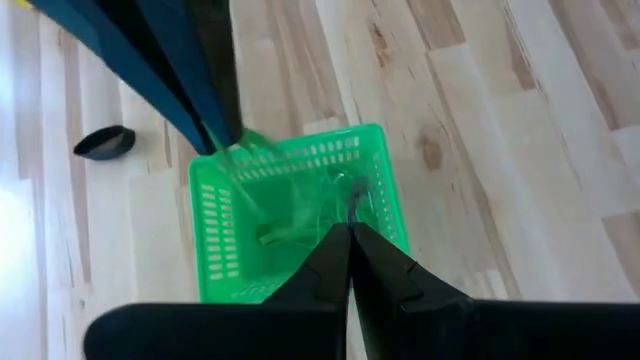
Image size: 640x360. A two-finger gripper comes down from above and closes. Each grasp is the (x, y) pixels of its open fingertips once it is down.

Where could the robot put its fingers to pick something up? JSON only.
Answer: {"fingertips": [[103, 125], [117, 167]]}

